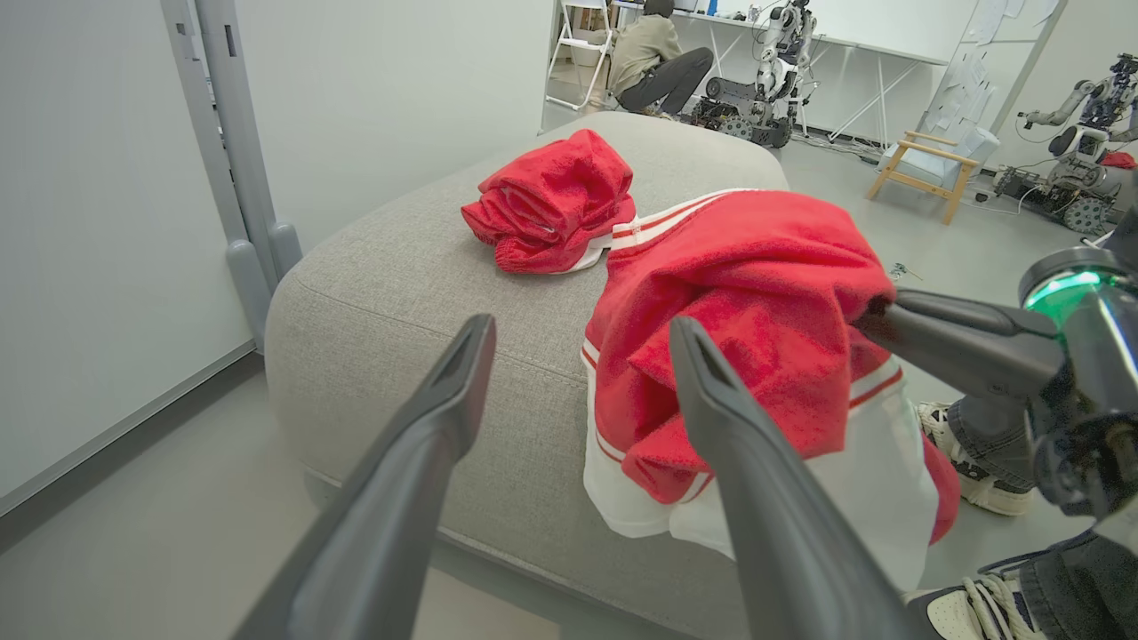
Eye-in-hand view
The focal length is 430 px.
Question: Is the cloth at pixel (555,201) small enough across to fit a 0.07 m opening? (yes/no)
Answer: No.

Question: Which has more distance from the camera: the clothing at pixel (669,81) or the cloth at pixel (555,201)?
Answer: Probably the clothing.

